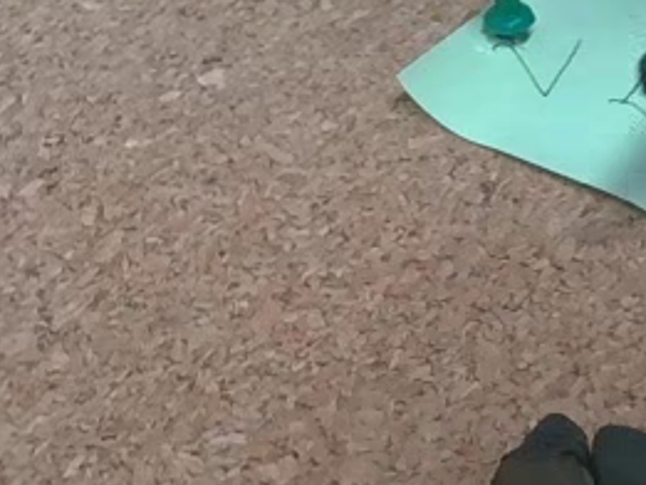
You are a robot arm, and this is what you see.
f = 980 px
<question>distance camera point (374, 266)
Roughly is fine.</question>
<answer>Roughly 126 mm.</answer>
<question>Report the point-to-point distance between point (33, 238) and point (154, 468). Roughly is fine.</question>
<answer>They're about 39 mm apart.</answer>
<question>What depth would a depth sensor at the camera report for point (154, 468)? Roughly is fine.</question>
<answer>107 mm from the camera.</answer>
<question>Point (374, 266) is how far from point (600, 337)? Roughly is fine.</question>
<answer>I get 30 mm.</answer>
<question>What is the distance between the camera and point (412, 256)? Roughly is fine.</question>
<answer>Somewhere near 126 mm.</answer>
<question>Point (305, 270): less than 50 mm from camera?</question>
<answer>nope</answer>
<question>From this vantage point, how far off is point (600, 337)? Roughly is fine.</question>
<answer>The camera is 115 mm from point (600, 337).</answer>
<question>How far apart, point to point, are point (412, 256) and point (332, 238)? Roughly is fine.</question>
<answer>Straight line: 11 mm.</answer>
